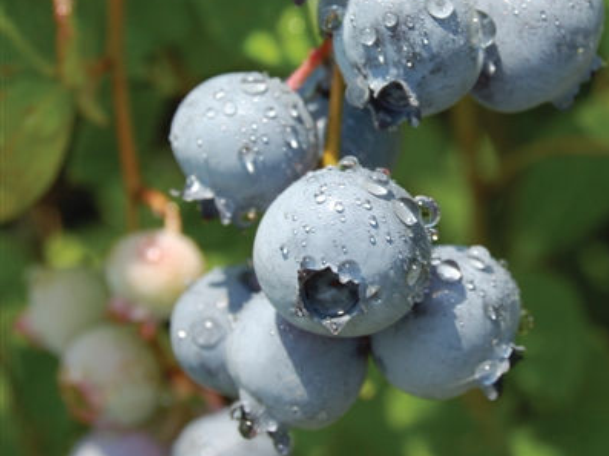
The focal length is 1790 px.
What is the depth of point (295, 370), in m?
0.15
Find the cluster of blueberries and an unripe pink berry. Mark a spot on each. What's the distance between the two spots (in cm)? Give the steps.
Cluster of blueberries: at (352, 206), depth ≈ 14.5 cm
Unripe pink berry: at (111, 376), depth ≈ 19.7 cm
Gap across the image ≈ 3.5 cm
Depth gap = 19.7 - 14.5 = 5.2 cm
Total distance = sqrt(gap across the image^2 + depth gap^2) = sqrt(3.5^2 + 5.2^2) = 6.3 cm
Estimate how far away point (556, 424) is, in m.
0.25
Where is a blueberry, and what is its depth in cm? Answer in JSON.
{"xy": [344, 251], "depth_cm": 14.4}
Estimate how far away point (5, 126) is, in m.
0.19
